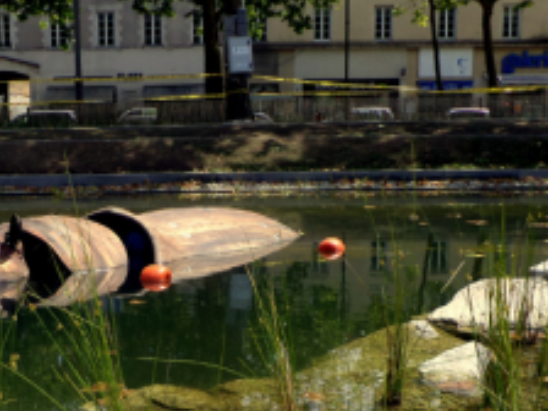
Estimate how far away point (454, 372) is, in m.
4.906
